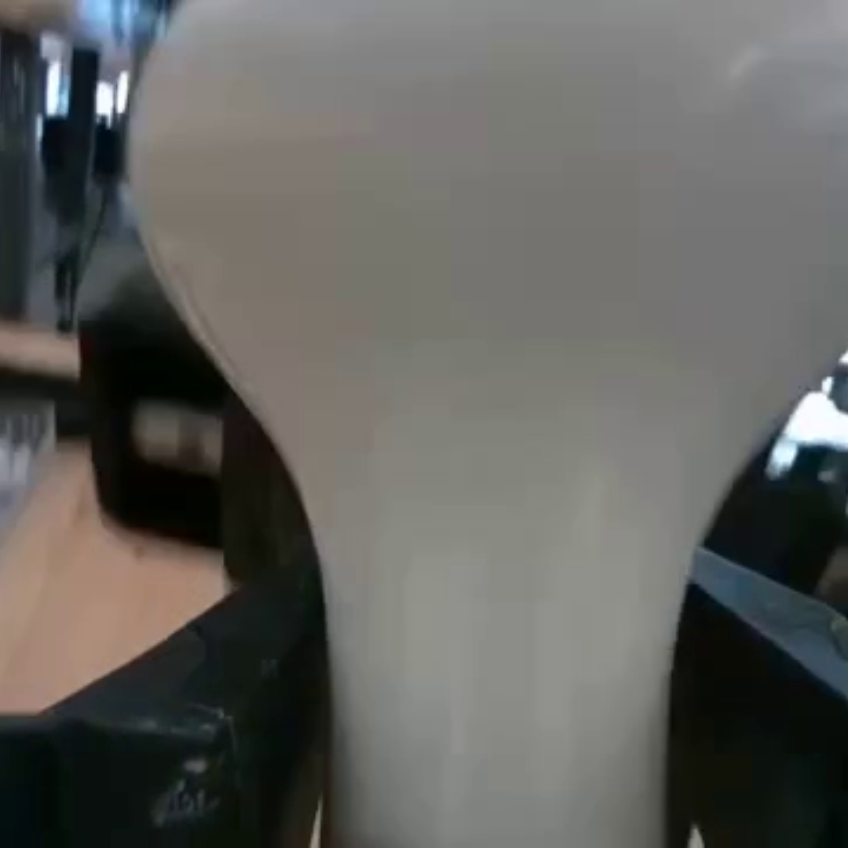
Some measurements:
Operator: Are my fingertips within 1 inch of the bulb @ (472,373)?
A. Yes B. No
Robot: B
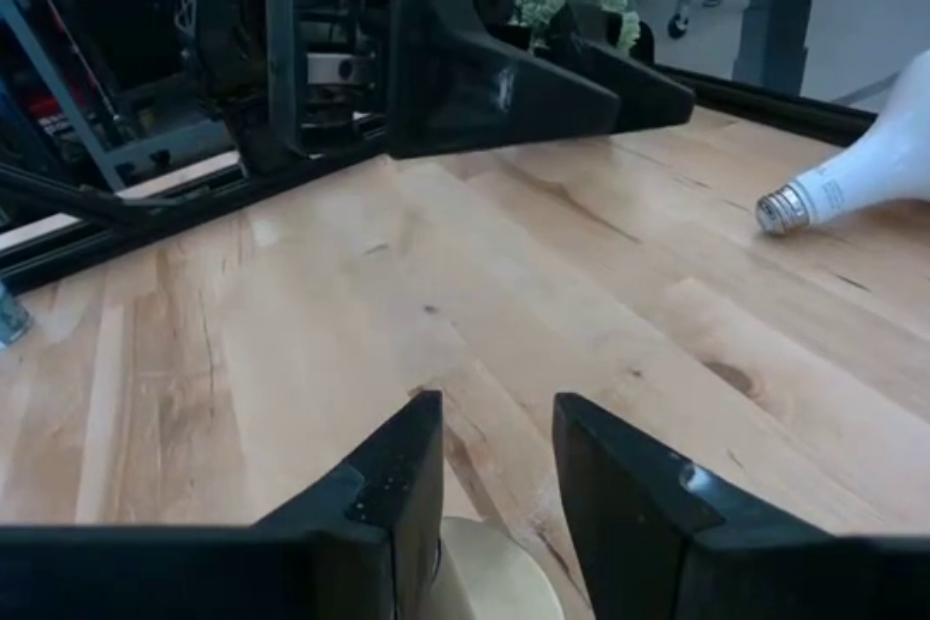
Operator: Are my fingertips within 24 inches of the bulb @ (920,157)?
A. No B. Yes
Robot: B
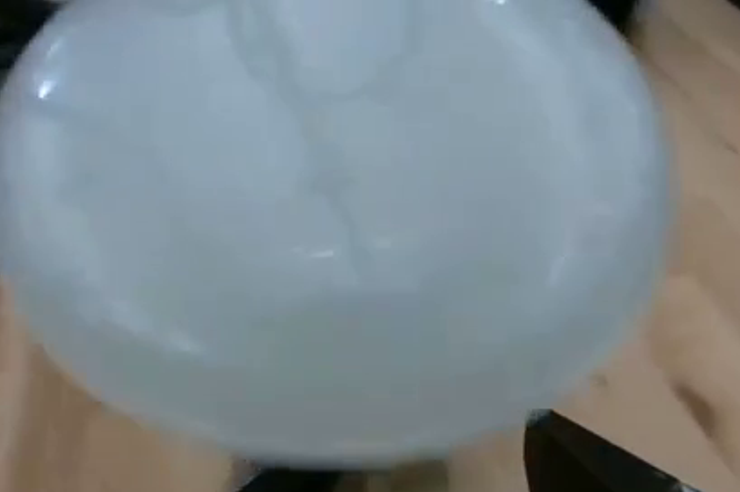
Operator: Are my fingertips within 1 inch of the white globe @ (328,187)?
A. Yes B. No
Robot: B
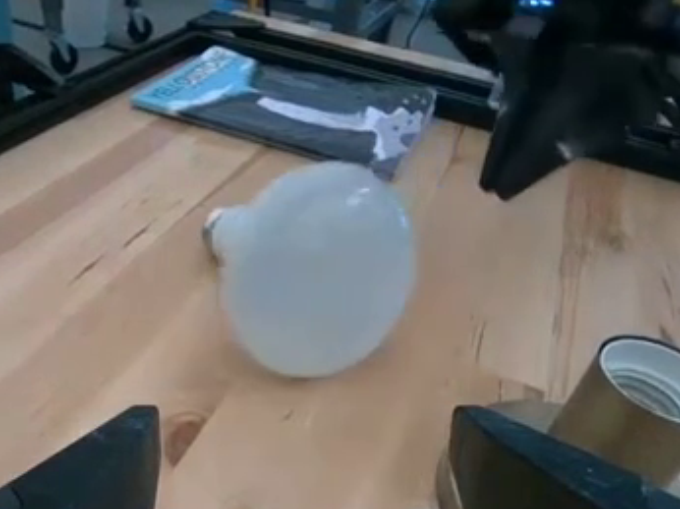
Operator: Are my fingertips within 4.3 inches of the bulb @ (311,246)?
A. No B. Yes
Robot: A
